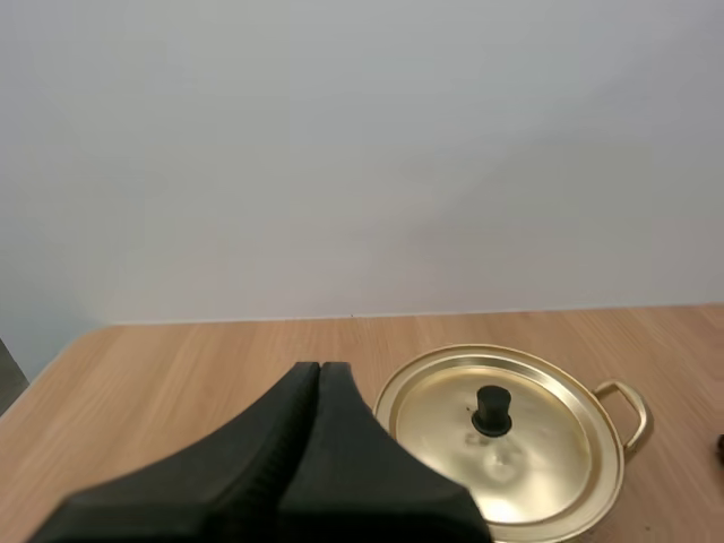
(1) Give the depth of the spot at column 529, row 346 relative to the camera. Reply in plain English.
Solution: Somewhere near 19.4in.
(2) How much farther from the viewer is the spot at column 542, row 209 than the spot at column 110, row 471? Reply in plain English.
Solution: It's 4.4in deeper.
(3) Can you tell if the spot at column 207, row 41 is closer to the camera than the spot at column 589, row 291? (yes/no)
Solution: yes
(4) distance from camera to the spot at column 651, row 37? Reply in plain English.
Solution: 15.4in from the camera.
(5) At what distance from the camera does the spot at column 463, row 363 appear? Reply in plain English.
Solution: 14.8in, roughly.
